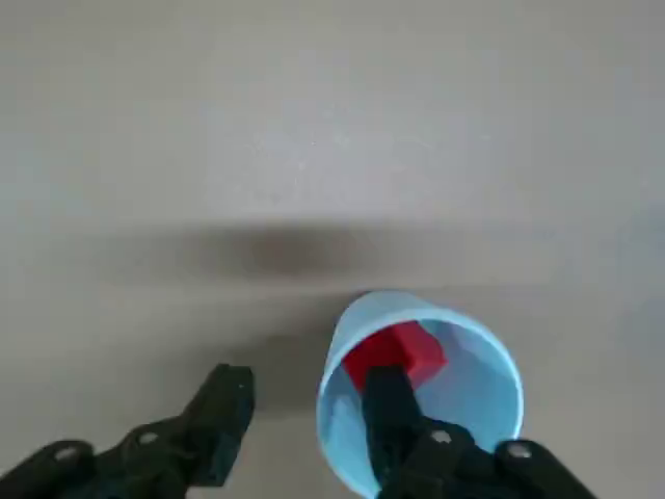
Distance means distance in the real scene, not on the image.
What is the direct line distance between the spot at pixel <237, 82> and the spot at pixel <143, 112>? Use a full sentence. -> The spot at pixel <237, 82> and the spot at pixel <143, 112> sit about 51mm from each other.
Now find how far the blue IKEA cup at <473, 399> is from the spot at pixel <246, 154>. Use a full sentence. -> From the spot at pixel <246, 154> to the blue IKEA cup at <473, 399> it is 161mm.
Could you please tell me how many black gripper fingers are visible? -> There are two black gripper fingers visible.
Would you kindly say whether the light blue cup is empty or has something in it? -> It has something in it
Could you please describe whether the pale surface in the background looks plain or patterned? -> The surface looks plain, with no obvious pattern.
How far is the red block at <404, 352> located from the spot at pixel <167, 130>? Use a full sentence. -> From the red block at <404, 352> to the spot at pixel <167, 130> it is 162mm.
distance camera the red block at <404, 352>
Use a full sentence. -> Along the camera's viewing axis, the red block at <404, 352> is 174mm out.
